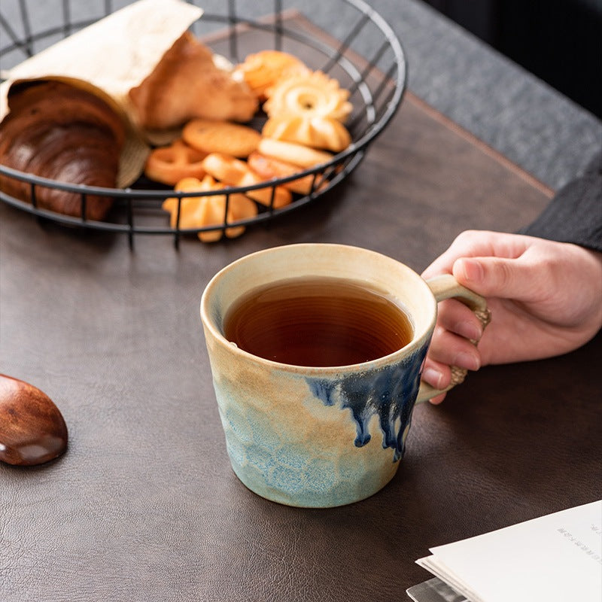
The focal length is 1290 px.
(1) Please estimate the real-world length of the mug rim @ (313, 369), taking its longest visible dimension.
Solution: 8.9 cm
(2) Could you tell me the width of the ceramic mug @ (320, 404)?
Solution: 8.6 cm
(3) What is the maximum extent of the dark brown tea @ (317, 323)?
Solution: 7.8 cm
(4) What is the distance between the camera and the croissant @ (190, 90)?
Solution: 75.9 cm
